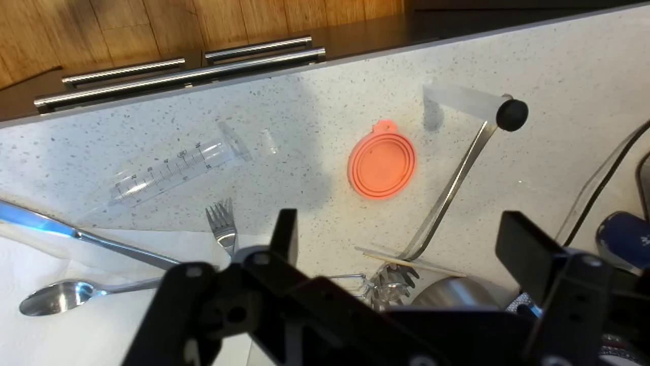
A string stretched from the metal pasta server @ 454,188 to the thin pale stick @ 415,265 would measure 12.5 centimetres.
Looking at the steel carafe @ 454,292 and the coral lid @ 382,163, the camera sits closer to the coral lid.
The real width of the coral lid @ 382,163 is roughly 9.3 centimetres.
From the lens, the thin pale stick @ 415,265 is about 54.5 centimetres away.
